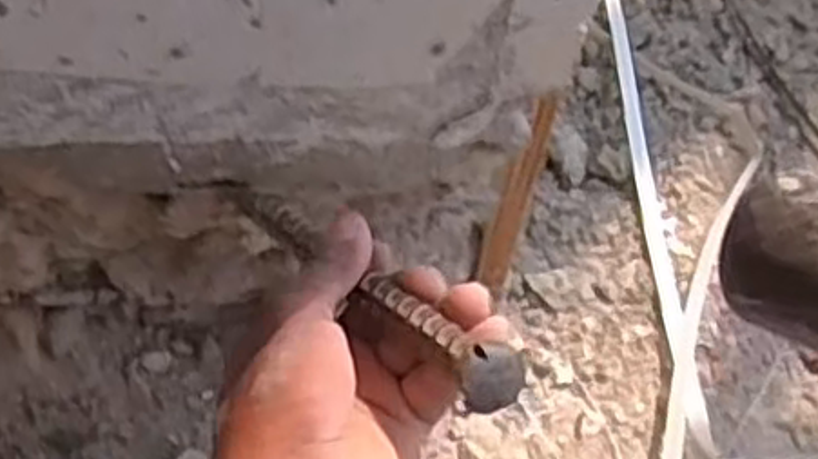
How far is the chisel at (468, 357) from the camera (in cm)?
47.1
